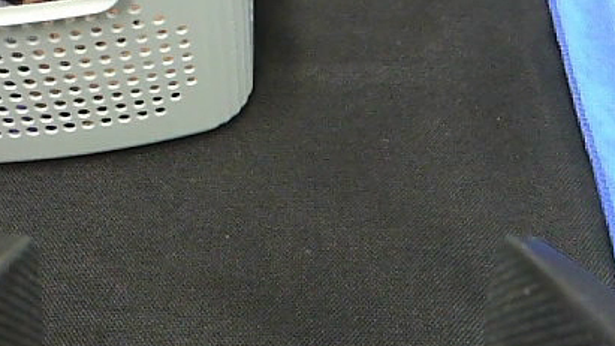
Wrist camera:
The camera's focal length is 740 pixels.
Do you need to move left to be aligned with the grey perforated basket seen at (45,69)? Yes or no?
yes
